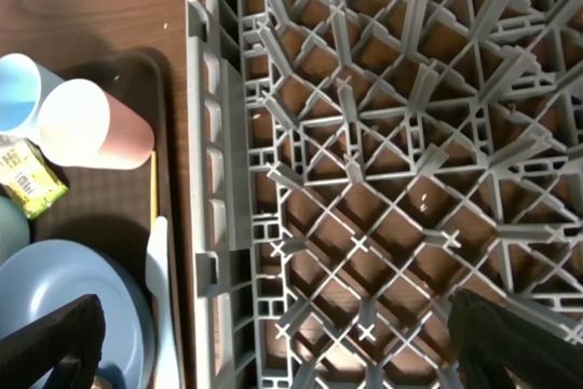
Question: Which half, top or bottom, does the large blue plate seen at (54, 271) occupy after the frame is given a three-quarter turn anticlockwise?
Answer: top

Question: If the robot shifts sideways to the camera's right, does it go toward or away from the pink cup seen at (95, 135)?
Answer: away from

